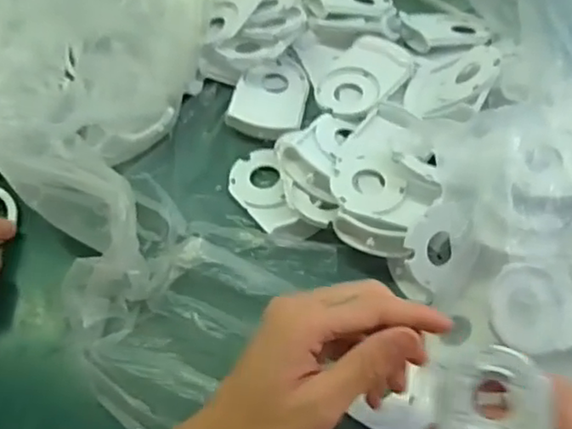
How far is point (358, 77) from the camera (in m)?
0.515
